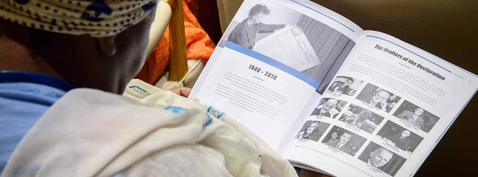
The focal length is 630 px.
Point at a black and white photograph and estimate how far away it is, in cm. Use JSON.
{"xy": [399, 137], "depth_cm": 95.6}
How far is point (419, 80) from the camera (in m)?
0.982
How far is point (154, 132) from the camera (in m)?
0.708
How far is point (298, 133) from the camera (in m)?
0.992
